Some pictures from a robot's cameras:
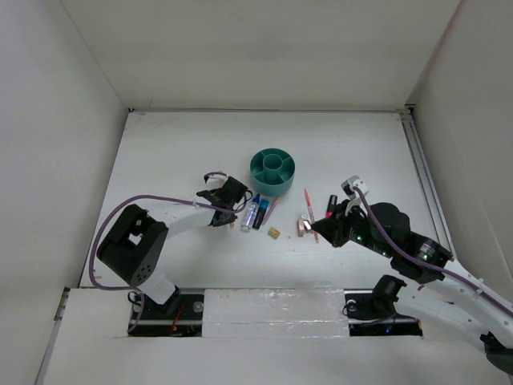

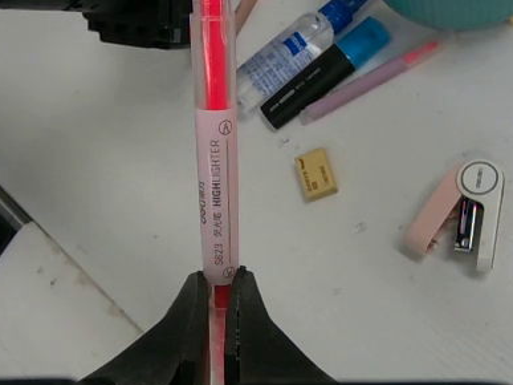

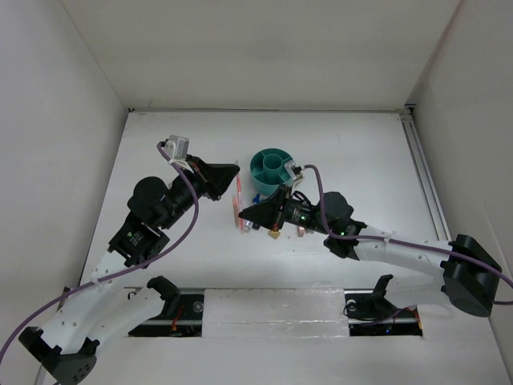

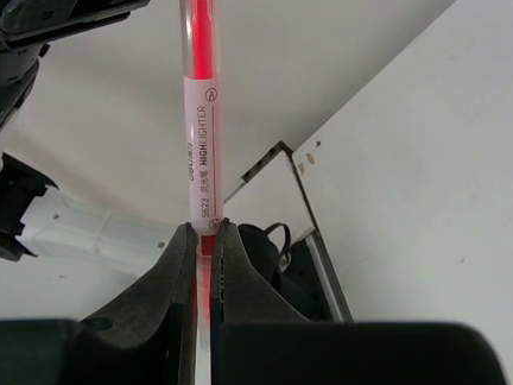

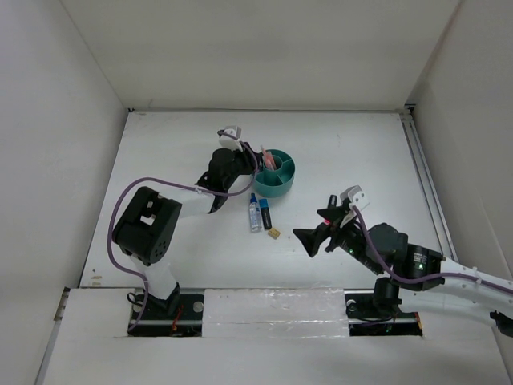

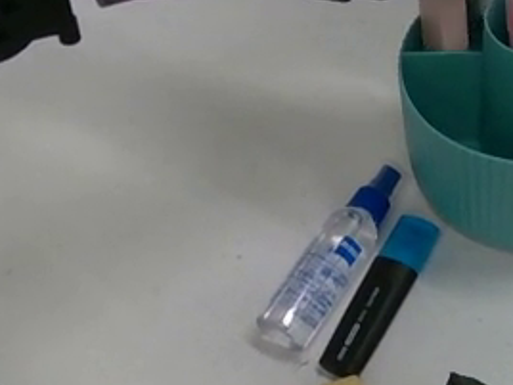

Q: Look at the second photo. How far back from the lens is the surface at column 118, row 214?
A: 43.6 cm, roughly.
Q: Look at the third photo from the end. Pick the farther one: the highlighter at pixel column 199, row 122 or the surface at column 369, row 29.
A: That's the surface at column 369, row 29.
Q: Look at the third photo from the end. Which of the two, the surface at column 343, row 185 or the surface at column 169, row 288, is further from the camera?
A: That's the surface at column 343, row 185.
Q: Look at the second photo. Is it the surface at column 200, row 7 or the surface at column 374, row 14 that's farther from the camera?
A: My answer is the surface at column 374, row 14.
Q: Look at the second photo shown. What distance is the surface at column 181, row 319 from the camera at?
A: The camera is 10.4 cm from the surface at column 181, row 319.
